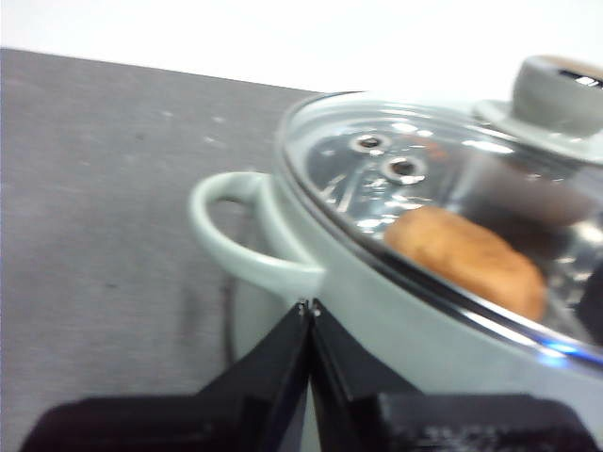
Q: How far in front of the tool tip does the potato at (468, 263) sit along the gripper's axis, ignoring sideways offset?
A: ~0.083 m
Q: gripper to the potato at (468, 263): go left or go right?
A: right
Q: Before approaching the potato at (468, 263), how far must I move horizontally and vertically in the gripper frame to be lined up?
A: 0.082 m right and 0.022 m down
